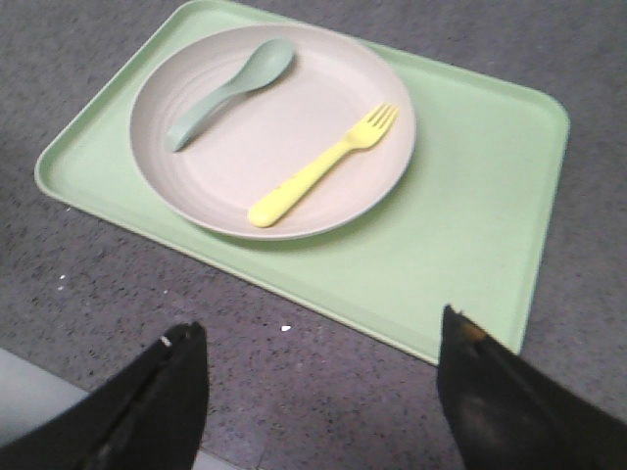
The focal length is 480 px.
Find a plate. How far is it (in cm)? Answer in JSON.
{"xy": [270, 131], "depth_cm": 41.2}
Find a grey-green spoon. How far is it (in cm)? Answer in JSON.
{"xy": [272, 56], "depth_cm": 44.9}
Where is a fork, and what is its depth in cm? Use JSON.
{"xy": [366, 132], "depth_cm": 40.1}
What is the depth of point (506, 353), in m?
0.092
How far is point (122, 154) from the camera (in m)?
0.398
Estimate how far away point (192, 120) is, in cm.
39.8
